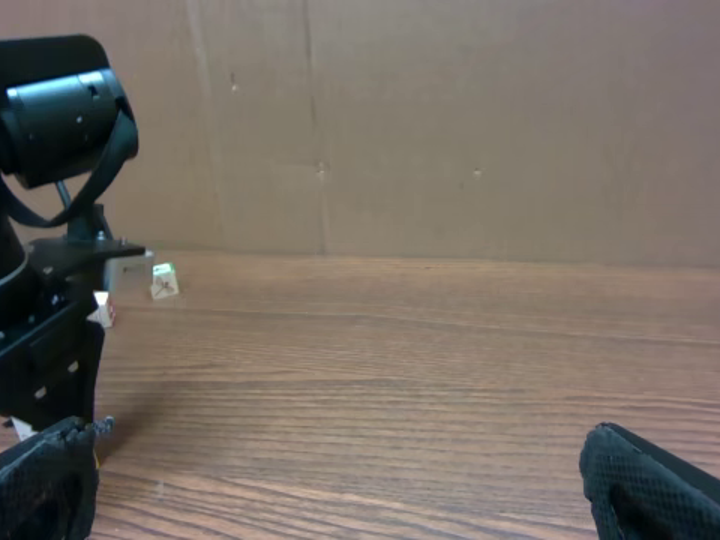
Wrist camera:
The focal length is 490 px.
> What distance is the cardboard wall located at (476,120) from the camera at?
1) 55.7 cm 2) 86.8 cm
1
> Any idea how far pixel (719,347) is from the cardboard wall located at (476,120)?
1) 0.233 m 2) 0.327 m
2
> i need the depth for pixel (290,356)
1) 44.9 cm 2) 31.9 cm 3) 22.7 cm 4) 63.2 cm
1
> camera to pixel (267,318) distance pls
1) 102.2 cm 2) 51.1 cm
2
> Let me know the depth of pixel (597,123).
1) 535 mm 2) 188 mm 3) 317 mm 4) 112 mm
1
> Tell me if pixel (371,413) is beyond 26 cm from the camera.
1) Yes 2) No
1
